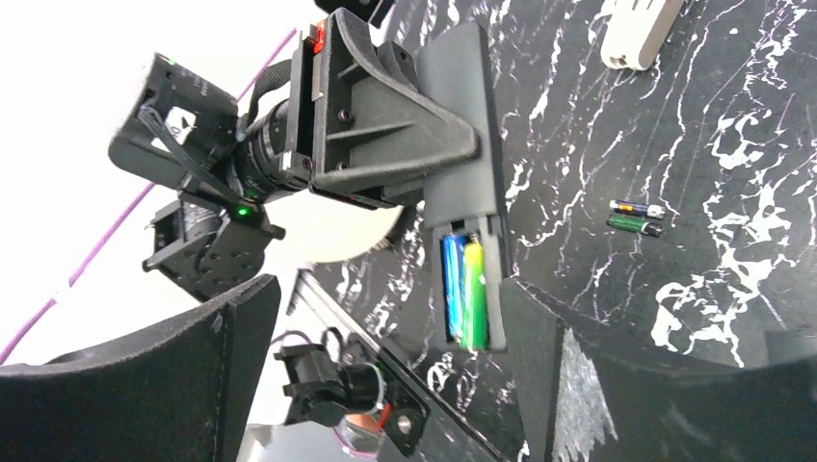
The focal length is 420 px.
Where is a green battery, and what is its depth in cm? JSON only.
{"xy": [475, 307], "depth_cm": 16.7}
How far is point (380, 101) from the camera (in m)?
0.210
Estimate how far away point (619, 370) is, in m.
0.067
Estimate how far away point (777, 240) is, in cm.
27.7
